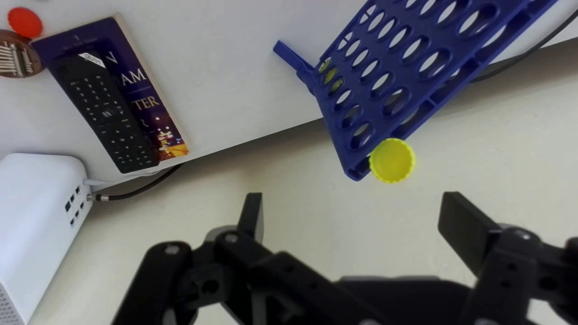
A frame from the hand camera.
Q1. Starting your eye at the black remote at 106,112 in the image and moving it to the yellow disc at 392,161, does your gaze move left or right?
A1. Right

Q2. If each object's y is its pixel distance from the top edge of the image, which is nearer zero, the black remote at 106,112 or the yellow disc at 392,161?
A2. The black remote

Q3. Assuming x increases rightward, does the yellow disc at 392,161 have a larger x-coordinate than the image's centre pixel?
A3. Yes

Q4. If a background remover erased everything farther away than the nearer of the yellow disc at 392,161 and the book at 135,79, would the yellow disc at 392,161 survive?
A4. Yes

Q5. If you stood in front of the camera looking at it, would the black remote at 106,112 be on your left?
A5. No

